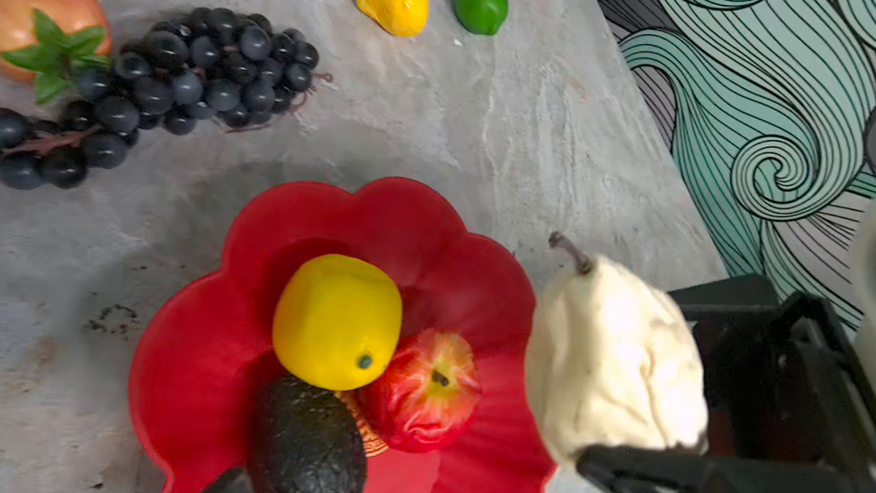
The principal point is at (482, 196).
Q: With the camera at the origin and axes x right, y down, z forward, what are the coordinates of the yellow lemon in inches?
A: (-2.7, 2.0, 9.6)
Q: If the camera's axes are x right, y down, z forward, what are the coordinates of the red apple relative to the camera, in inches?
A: (-1.0, 3.6, 10.4)
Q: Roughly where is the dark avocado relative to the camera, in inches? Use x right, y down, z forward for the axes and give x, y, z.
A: (-3.1, 4.4, 9.0)
